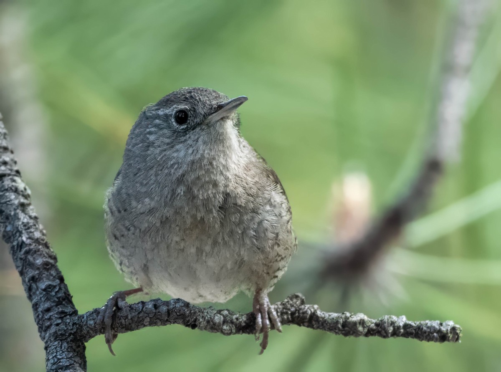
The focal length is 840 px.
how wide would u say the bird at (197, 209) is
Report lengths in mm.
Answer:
59 mm
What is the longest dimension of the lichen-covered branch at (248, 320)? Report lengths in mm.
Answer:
109 mm
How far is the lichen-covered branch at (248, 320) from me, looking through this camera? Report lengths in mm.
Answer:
255 mm
